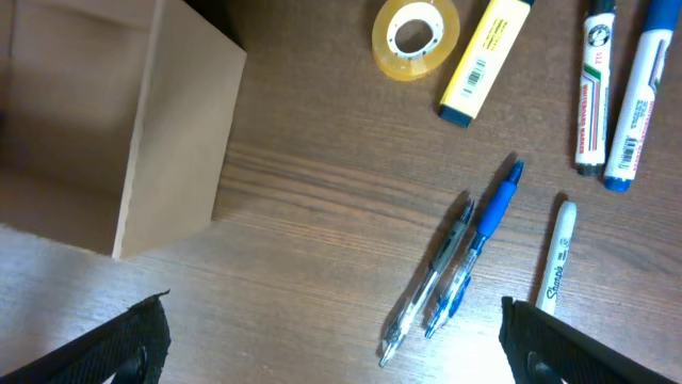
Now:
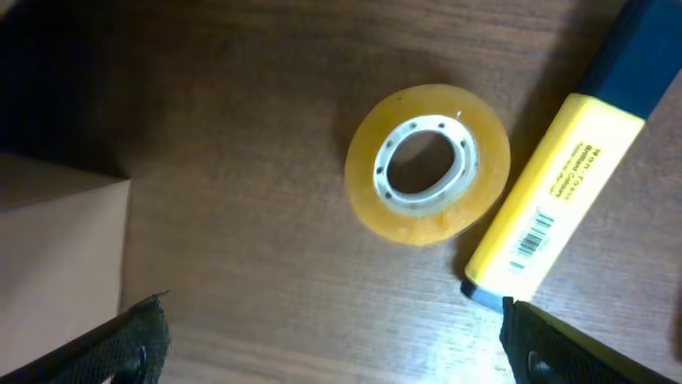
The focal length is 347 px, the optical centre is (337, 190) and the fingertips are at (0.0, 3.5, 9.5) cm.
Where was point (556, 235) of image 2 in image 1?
[488, 72]
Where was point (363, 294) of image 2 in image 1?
[379, 125]
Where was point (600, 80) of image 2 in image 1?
out of view
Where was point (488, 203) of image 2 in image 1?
[449, 50]
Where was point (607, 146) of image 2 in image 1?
[512, 20]
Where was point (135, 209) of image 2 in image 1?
[247, 72]
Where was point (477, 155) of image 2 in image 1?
[442, 25]
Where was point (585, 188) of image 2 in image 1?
[502, 43]
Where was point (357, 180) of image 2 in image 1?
[378, 39]
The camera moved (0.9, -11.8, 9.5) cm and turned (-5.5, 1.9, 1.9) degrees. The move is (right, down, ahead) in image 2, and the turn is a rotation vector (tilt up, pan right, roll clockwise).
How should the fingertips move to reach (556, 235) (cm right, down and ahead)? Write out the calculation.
In image 1: (488, 72)
Lens distortion: small
With the camera's turn undone = (488, 72) rotated by (5.5, -1.9, -1.9) degrees = (475, 30)
Parallax in y = 30 − 235 = -205 px
Pixels from centre = 30 − 190 = -160 px
Depth = (focal length × move down − pixels from centre × move ahead) / parallax = (347 × (-11.8) − (-160) × 9.5) / (-205) = (-4094.6 − (-1520)) / (-205) = -2574.6 / (-205) = 12.6 cm
Right of the camera = (x − centre x) × depth / focal length = (556 − 337) × 12.6 / 347 = 8.0 cm
Down from the camera = (y − centre y) × depth / focal length = (235 − 190) × 12.6 / 347 = 1.6 cm
Offset = (right, down, depth) − fingertips = (8.0, 1.6, 12.6) − (0.0, 3.5, 9.5) = (8.0, -1.9, 3.1) cm
Between the fingers? no
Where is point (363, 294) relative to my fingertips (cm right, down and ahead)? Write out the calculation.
In image 1: (379, 125)
Lens distortion: small
With the camera's turn undone = (379, 125) rotated by (5.5, -1.9, -1.9) degrees = (365, 89)
Parallax in y = 89 − 294 = -205 px
Pixels from centre = 89 − 190 = -101 px
Depth = (focal length × move down − pixels from centre × move ahead) / parallax = (347 × (-11.8) − (-101) × 9.5) / (-205) = (-4094.6 − (-959.5)) / (-205) = -3135.1 / (-205) = 15.3 cm
Right of the camera = (x − centre x) × depth / focal length = (363 − 337) × 15.3 / 347 = 1.1 cm
Down from the camera = (y − centre y) × depth / focal length = (294 − 190) × 15.3 / 347 = 4.6 cm
Offset = (right, down, depth) − fingertips = (1.1, 4.6, 15.3) − (0.0, 3.5, 9.5) = (1.1, 1.1, 5.8) cm
Between the fingers? no
